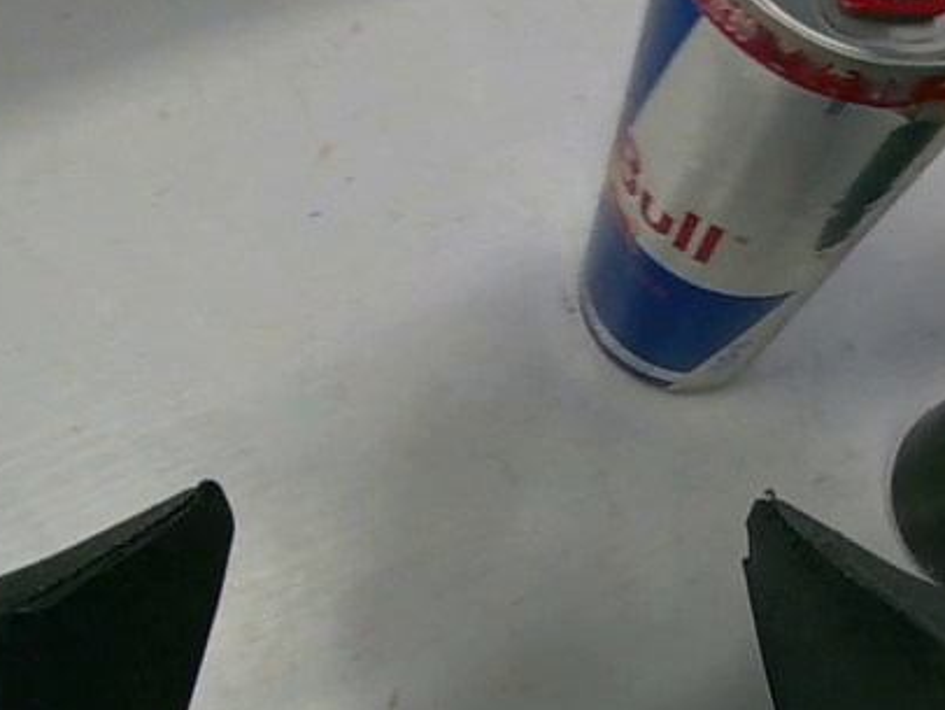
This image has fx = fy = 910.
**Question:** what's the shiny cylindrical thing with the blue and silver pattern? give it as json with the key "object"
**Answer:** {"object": "drink can"}

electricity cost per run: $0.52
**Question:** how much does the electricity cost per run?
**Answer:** the electricity costs $0.52 per run.

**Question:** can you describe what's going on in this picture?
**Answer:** a blue and silver red bull can with a red rim stands on a pale, slightly scuffed surface. two dark gripper fingers reach in from the bottom corners, with nothing held between them. part of a dark rounded object shows at the right edge.

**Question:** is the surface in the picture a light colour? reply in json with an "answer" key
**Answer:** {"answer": "yes"}

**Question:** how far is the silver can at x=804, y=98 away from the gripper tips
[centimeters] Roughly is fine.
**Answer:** About 8 centimeters from the silver can at x=804, y=98.

